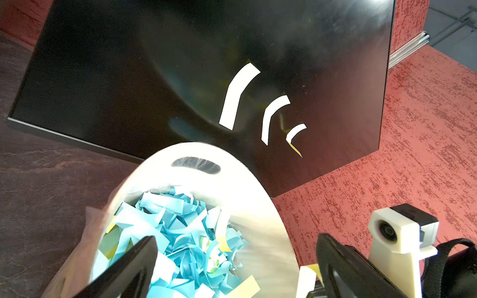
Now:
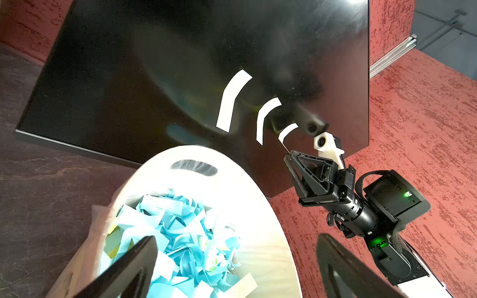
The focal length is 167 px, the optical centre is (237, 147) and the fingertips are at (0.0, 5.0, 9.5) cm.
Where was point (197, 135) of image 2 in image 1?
[201, 132]
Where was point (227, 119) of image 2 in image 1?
[231, 116]
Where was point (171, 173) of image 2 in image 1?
[172, 170]
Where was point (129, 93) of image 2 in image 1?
[130, 84]
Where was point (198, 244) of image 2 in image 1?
[199, 245]
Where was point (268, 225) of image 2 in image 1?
[269, 226]
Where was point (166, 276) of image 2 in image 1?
[166, 279]
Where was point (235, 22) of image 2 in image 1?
[245, 11]
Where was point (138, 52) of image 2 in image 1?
[140, 40]
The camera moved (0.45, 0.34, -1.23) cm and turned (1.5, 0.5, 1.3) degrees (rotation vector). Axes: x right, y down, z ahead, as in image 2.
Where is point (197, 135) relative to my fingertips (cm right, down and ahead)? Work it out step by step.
Same point in image 1: (201, 132)
Lens distortion: small
Corrected for the turn = (201, 132) rotated by (-1.5, -0.5, -1.3) degrees = (199, 137)
Disparity in x = 199 - 197 = 2 px, too small to triangulate
Estimated depth: about 25.6 cm
Right of the camera: about -6.0 cm
Down from the camera: about -1.7 cm
Offset = (right, down, depth) - fingertips = (-6.0, -1.7, 25.6) - (0.0, 5.0, 9.5) = (-6.0, -6.7, 16.1) cm
Between the fingers? no
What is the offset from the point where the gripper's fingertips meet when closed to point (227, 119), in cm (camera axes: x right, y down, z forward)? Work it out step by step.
Same point in image 1: (231, 116)
Lens distortion: small
Corrected for the turn = (231, 116) rotated by (-1.5, -0.5, -1.3) degrees = (229, 121)
Disparity in x = 229 - 227 = 2 px, too small to triangulate
Estimated depth: about 21.5 cm
Right of the camera: about -1.2 cm
Down from the camera: about -3.3 cm
Offset = (right, down, depth) - fingertips = (-1.2, -3.3, 21.5) - (0.0, 5.0, 9.5) = (-1.2, -8.3, 12.0) cm
Between the fingers? no
